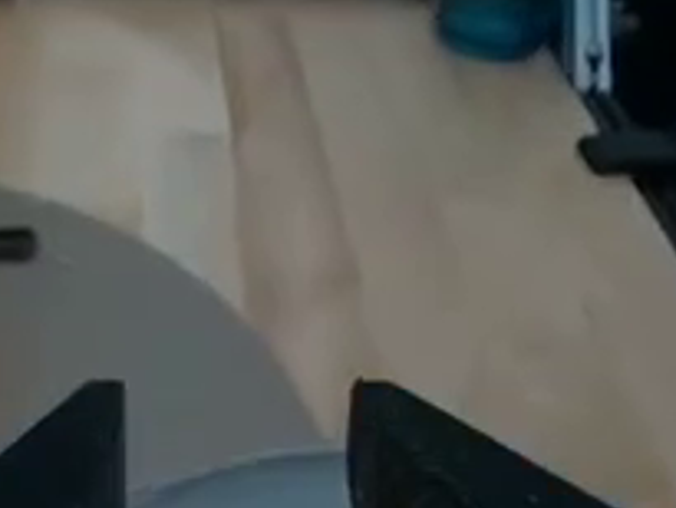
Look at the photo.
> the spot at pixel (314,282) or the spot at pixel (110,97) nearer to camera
the spot at pixel (314,282)
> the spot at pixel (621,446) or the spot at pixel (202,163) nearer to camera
the spot at pixel (621,446)
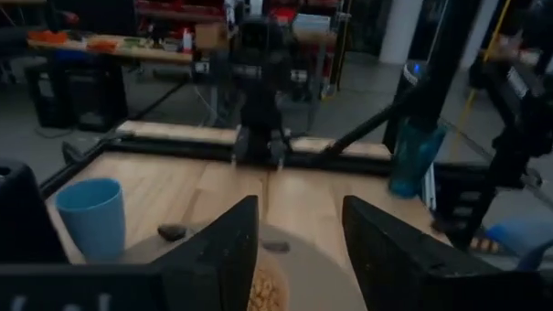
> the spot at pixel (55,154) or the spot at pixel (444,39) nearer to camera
the spot at pixel (444,39)
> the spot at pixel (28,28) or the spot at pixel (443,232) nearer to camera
the spot at pixel (443,232)
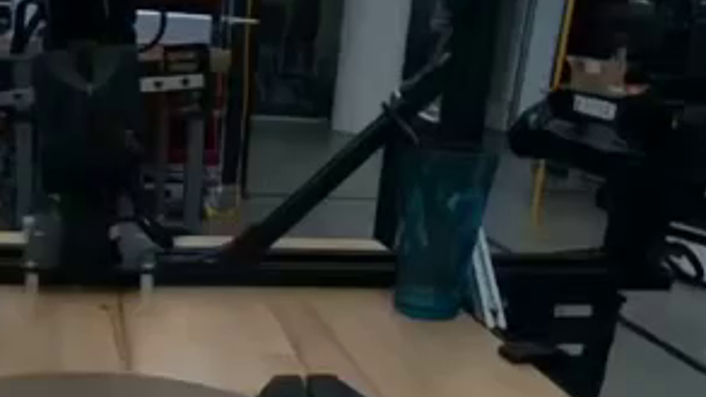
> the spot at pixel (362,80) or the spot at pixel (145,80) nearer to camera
the spot at pixel (145,80)
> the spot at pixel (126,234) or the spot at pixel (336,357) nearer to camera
the spot at pixel (336,357)
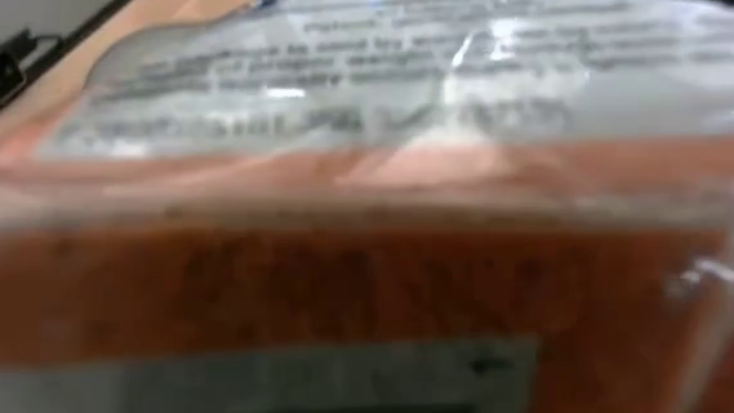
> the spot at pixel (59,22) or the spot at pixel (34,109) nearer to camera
the spot at pixel (34,109)
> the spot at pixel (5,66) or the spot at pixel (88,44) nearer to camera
the spot at pixel (5,66)
